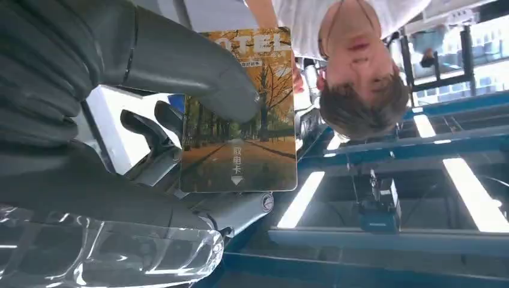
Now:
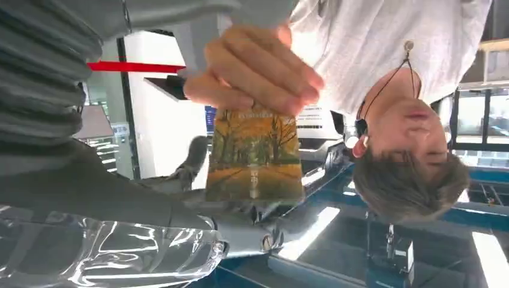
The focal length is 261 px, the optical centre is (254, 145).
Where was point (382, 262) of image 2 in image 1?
[372, 205]
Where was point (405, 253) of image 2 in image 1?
[389, 191]
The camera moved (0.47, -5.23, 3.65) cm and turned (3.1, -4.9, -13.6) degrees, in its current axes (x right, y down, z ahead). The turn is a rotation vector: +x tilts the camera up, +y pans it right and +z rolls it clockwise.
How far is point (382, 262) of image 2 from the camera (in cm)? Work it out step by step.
Match in image 1: (372, 205)
Lens distortion: small
Without the rotation = (372, 205) rotated by (-3.1, 4.9, 13.6) degrees = (382, 253)
Disparity in y = 253 − 262 = -9 px, too small to triangulate
Depth by eye ≈ 181.6 cm
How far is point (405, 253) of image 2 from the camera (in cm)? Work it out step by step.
Match in image 1: (389, 191)
Lens distortion: small
Without the rotation = (389, 191) rotated by (-3.1, 4.9, 13.6) degrees = (403, 244)
Disparity in y = 244 − 253 = -9 px, too small to triangulate
Depth by eye ≈ 170.5 cm
